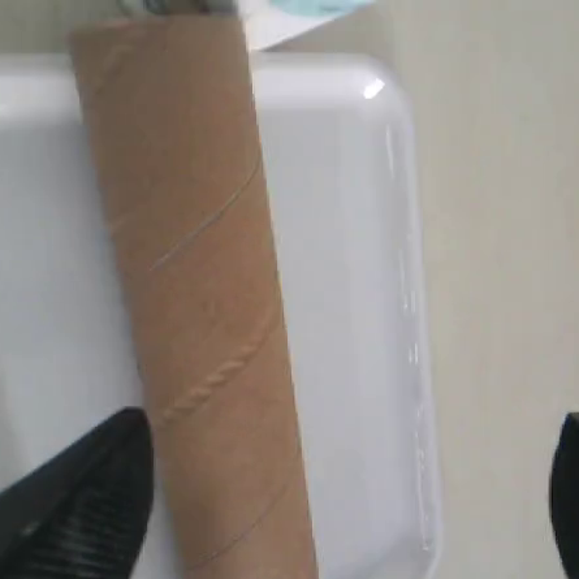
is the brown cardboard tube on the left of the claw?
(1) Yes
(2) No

1

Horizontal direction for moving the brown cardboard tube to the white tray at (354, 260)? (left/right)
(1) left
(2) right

2

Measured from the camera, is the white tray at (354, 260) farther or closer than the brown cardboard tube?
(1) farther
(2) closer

1

